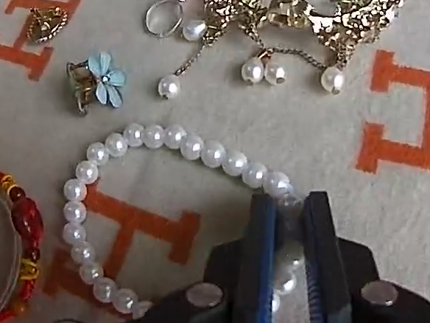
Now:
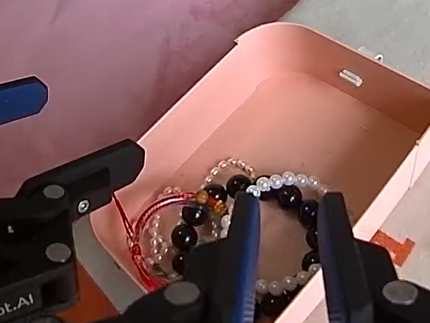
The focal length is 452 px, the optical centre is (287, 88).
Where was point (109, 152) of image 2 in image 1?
moved
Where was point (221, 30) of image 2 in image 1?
out of view
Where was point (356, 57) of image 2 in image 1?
out of view
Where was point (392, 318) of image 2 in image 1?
on the gripper
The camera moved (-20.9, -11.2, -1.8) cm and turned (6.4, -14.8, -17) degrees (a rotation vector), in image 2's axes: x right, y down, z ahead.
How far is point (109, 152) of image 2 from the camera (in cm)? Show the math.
In image 1: it moved, so can't triangulate
Depth by eye ≈ 15.4 cm
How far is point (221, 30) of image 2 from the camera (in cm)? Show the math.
In image 1: out of view, so can't triangulate
Depth by eye ≈ 55.1 cm
